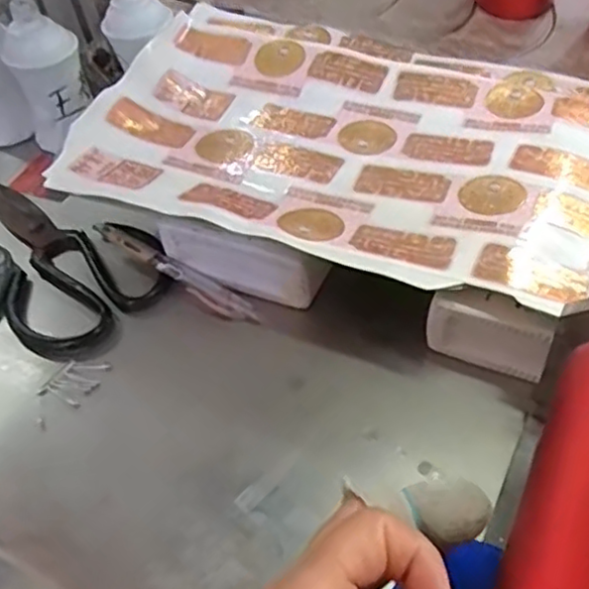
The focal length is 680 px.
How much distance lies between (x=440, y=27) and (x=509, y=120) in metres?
0.19

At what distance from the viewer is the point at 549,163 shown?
0.42m

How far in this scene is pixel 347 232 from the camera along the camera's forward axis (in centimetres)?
40.4

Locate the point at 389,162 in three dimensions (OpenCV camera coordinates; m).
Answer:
(0.064, -0.090, 0.447)

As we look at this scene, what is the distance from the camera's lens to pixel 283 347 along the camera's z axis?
1.390 ft

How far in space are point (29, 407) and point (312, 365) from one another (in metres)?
0.17

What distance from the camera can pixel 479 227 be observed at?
0.39 meters

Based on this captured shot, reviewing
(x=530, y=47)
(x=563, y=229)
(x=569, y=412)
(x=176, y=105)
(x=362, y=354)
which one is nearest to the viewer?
(x=569, y=412)

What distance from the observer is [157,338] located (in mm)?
439

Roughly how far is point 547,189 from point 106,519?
310 mm

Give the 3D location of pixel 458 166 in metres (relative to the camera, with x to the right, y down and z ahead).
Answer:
(0.108, -0.084, 0.431)

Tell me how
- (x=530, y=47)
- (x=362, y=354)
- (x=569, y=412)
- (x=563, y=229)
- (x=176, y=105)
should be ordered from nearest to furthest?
(x=569, y=412) < (x=563, y=229) < (x=362, y=354) < (x=176, y=105) < (x=530, y=47)

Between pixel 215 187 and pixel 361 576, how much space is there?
27.5cm

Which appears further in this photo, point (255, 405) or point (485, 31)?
point (485, 31)

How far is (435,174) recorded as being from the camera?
43.0 cm

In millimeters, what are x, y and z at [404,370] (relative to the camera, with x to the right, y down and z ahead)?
(67, 46, 411)

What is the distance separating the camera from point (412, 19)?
2.016ft

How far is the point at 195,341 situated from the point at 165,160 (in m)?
0.13

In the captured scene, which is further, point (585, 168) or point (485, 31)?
point (485, 31)

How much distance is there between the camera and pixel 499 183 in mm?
412

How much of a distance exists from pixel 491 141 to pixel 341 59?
14.0cm

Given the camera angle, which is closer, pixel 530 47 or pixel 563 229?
pixel 563 229

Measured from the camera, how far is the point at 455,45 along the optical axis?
0.57 m
